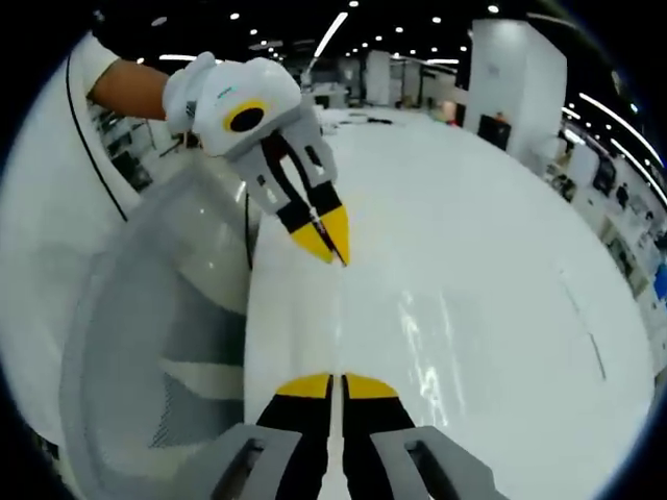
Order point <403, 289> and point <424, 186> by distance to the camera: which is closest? point <403, 289>
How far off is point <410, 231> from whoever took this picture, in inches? about 9.1 inches
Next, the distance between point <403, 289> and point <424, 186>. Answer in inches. about 7.0 inches
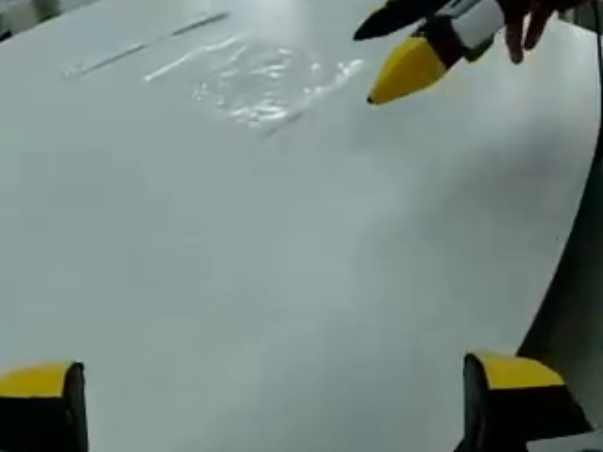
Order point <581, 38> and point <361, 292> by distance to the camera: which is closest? point <361, 292>
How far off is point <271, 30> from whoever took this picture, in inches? about 20.4 inches
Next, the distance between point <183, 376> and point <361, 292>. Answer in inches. about 3.9 inches
